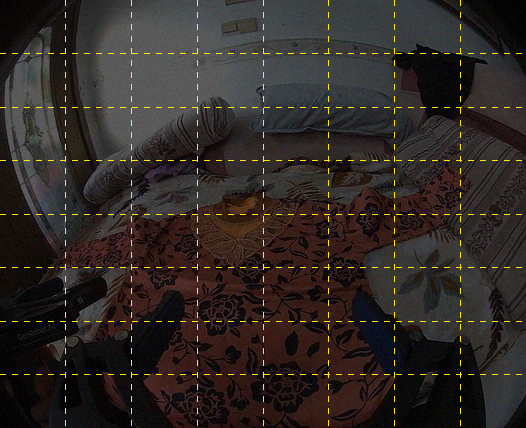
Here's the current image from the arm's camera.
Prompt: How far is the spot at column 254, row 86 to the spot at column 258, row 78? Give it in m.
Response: 0.050 m

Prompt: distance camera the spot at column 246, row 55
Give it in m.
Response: 0.728 m

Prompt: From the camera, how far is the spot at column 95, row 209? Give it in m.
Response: 0.738 m

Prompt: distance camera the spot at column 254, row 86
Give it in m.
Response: 0.832 m

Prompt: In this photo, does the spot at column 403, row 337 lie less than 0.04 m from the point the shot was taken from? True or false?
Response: False

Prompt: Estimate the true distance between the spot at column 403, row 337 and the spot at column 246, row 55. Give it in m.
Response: 1.138 m

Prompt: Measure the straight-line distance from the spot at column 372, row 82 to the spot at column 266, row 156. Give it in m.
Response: 0.737 m

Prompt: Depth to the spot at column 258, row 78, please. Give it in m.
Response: 0.803 m

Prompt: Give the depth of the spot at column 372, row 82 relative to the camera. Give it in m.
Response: 0.733 m

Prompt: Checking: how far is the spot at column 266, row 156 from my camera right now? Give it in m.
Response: 0.719 m

